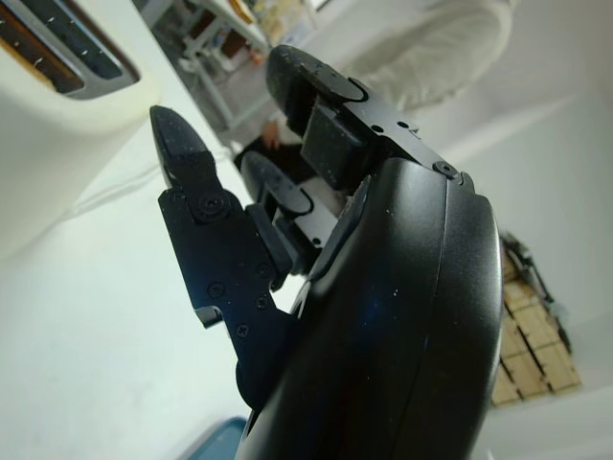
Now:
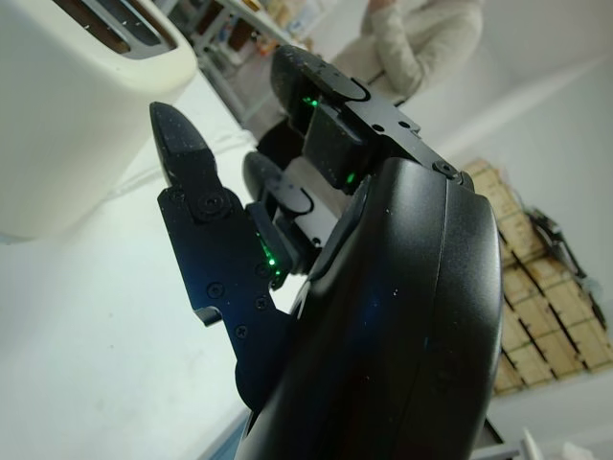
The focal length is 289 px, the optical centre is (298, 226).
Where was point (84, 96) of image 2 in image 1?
[25, 136]
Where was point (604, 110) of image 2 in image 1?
[578, 143]
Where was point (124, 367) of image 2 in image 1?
[64, 402]
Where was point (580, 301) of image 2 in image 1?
[547, 325]
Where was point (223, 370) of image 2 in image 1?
[174, 402]
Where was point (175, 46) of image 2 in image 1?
[138, 78]
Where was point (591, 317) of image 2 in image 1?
[557, 341]
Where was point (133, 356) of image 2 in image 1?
[75, 390]
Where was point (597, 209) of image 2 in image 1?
[566, 237]
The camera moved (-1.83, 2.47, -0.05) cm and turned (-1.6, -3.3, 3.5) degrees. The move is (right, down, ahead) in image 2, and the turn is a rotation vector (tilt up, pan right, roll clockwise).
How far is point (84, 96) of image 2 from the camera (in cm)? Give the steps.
Match in image 1: (25, 136)
Lens distortion: small
Corrected for the turn = (25, 136) rotated by (1.6, 3.3, -3.5) degrees = (48, 148)
Shift in y = 148 - 96 = 52 px
Pixels from centre = 148 - 226 = -78 px
Depth = (focal length * move down - pixels from centre * move ahead) / shift = (289 * 2.47 - (-78) * (-0.05)) / 52 = (713.83 - 3.9) / 52 = 709.93 / 52 = 13.7 cm
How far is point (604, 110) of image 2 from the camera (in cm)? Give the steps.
Match in image 1: (578, 143)
Lens distortion: too large to triangulate
Depth by eye ~ 268.8 cm
